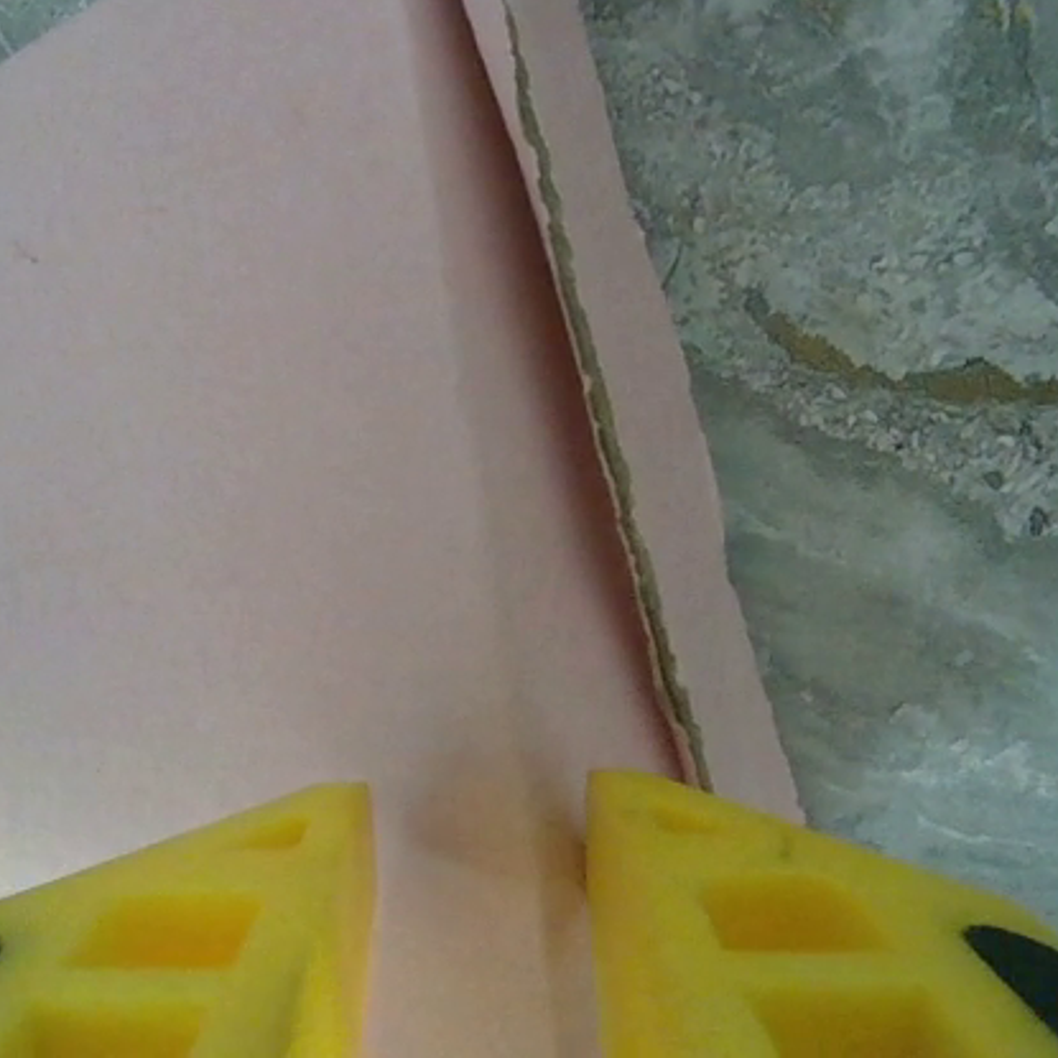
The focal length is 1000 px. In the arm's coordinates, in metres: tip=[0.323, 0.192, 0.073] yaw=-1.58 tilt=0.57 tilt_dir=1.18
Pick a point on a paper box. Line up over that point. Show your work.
Paper box: pixel (108, 498)
Spot straight below the gripper: (478, 824)
Gap right in the picture ≈ -0.057 m
Gap up in the picture ≈ 0.022 m
Picture right, in the arm's axes = (cos(yaw), sin(yaw)) = (cos(-1.58), sin(-1.58)) = (-0.009, -1.000)
Picture up, in the arm's axes = (-sin(yaw), cos(yaw)) = (1.000, -0.009)
Move = gap right × picture right + gap up × picture up = -0.057 × (-0.009, -1.000) + 0.022 × (1.000, -0.009) = (0.023, 0.057) m
Goal = tip + move = (0.323, 0.192) + (0.023, 0.057) = (0.346, 0.249) m
Length of the move = √(0.023² + 0.057²) = 0.061 m
Lined up to begin with (within 0.02 m)? 0.061 ≥ 0.02, so no
